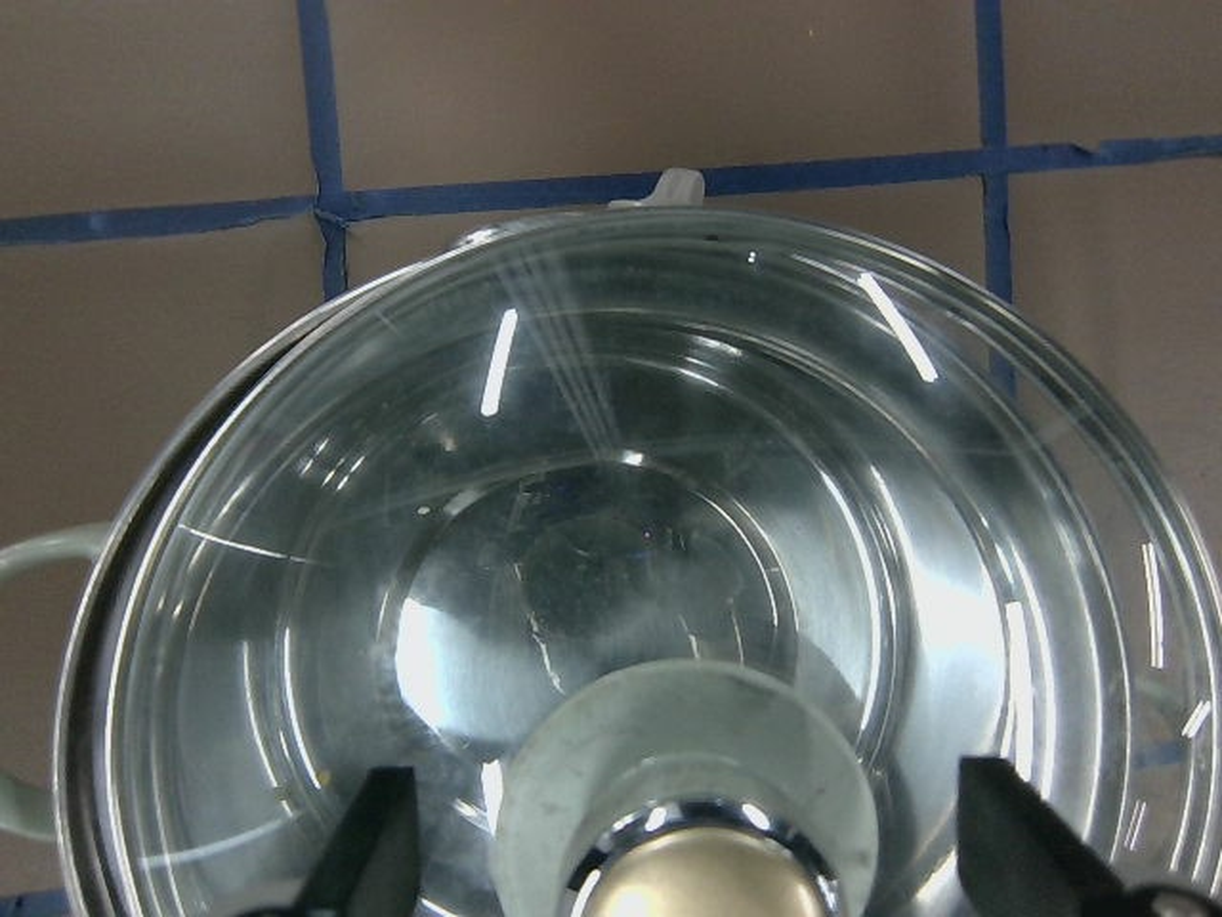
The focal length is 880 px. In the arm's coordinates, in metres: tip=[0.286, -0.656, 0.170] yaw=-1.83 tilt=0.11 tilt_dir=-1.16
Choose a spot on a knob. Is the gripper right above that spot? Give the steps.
Knob: pixel (697, 891)
Spot straight below the gripper: (682, 784)
Offset right in the image ≈ -0.002 m
Offset up in the image ≈ -0.004 m
Image right, in the arm's axes = (cos(yaw), sin(yaw)) = (cos(-1.83), sin(-1.83)) = (-0.256, -0.967)
Image up, in the arm's axes = (-sin(yaw), cos(yaw)) = (0.967, -0.256)
Move = offset right * image right + offset up * image up = -0.002 * (-0.256, -0.967) + (-0.004) * (0.967, -0.256) = (-0.003, 0.003) m
Goal = tip + move = (0.286, -0.656) + (-0.003, 0.003) = (0.283, -0.653) m
Length of the move = sqrt((-0.003)^2 + 0.003^2) = 0.004 m
Lined up (within 0.02 m)? 0.004 < 0.02, so yes
